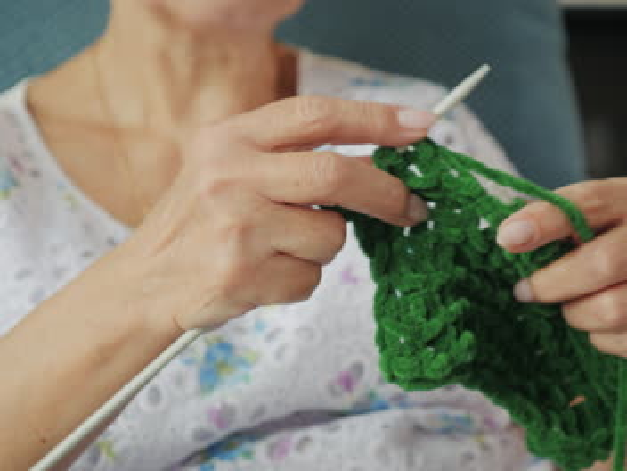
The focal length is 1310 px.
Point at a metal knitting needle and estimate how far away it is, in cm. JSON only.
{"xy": [462, 91], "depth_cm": 57.6}
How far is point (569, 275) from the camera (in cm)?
57.8
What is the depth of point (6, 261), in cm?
68.2
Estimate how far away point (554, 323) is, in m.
0.617
